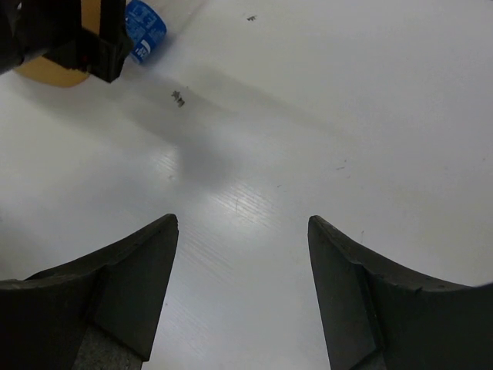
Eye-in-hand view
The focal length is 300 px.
The arm's lateral step to align the jaws with the blue label near (x=146, y=28) is 15.3 centimetres left.
In the pointing direction, the distance still to close between the jaws and the blue label near (x=146, y=28) is 37.4 centimetres.
